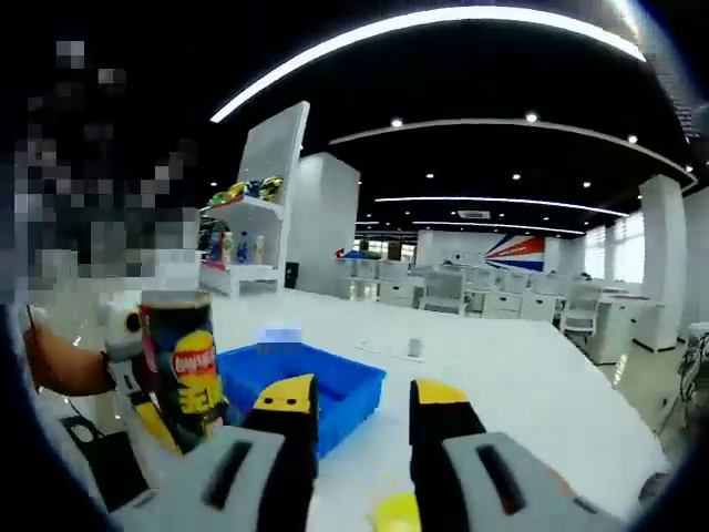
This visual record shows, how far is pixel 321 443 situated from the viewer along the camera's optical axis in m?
0.195

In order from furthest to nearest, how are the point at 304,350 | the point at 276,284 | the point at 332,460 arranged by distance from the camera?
the point at 276,284, the point at 304,350, the point at 332,460

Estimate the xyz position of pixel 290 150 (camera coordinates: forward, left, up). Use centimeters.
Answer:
(133.1, 49.5, 75.8)

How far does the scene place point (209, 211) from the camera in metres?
1.310

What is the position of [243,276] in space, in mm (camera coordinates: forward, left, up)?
(1122, 660, -55)

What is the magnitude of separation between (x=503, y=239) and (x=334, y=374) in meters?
6.351

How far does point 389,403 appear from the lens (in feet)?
1.164

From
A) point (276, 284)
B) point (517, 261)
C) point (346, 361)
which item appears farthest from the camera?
point (517, 261)

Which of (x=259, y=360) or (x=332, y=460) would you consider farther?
(x=259, y=360)

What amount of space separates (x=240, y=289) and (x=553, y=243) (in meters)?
7.037

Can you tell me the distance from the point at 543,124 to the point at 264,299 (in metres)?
3.245

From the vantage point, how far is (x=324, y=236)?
10.383 feet

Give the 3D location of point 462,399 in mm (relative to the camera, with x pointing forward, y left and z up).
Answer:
(81, -40, -56)

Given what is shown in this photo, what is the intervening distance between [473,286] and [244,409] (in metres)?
2.392

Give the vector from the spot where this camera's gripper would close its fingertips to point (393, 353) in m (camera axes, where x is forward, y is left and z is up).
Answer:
(0.465, -0.062, -0.177)

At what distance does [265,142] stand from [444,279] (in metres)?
2.126

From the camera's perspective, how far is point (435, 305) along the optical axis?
7.850 ft

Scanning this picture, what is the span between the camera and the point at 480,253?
18.342 ft

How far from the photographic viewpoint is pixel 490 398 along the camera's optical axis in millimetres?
349

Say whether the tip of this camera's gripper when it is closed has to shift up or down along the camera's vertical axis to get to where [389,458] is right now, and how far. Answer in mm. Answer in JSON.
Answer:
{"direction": "down", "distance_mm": 188}

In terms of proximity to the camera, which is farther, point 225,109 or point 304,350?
point 225,109

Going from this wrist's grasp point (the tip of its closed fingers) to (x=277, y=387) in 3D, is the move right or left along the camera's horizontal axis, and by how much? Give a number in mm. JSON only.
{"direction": "left", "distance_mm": 51}

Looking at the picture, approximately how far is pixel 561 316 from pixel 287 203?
2.767 meters

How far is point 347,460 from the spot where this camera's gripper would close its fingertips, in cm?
20.6

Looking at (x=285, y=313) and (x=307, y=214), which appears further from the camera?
(x=307, y=214)

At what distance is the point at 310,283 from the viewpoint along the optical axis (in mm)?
3002

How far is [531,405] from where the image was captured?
0.969ft
